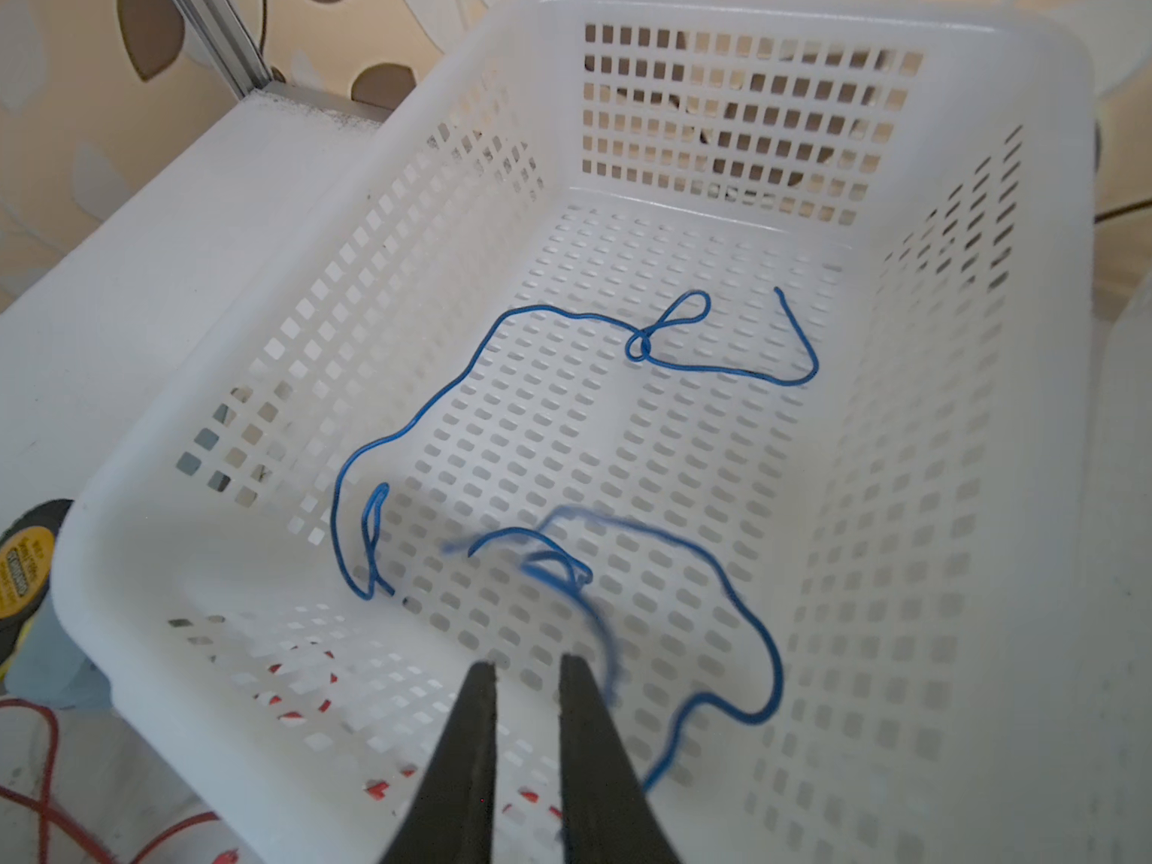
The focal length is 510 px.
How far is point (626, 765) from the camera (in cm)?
6.9
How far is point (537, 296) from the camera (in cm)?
30.9
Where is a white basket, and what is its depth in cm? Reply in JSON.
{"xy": [652, 141], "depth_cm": 30.7}
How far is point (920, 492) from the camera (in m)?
0.160
